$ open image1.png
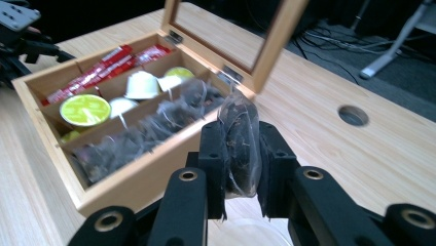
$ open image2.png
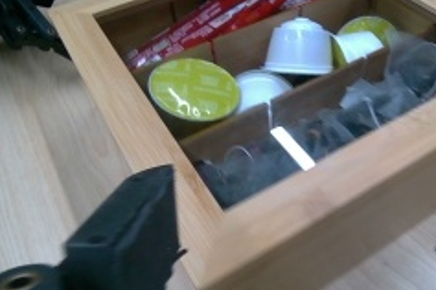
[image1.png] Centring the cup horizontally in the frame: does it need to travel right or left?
right
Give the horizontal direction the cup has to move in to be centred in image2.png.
left
